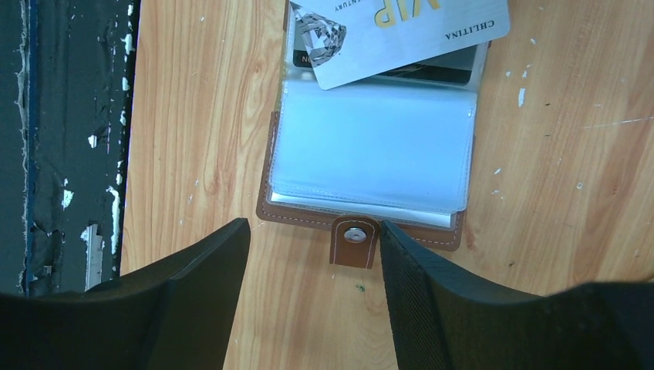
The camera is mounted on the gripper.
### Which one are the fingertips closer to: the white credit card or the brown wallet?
It's the brown wallet that's closer.

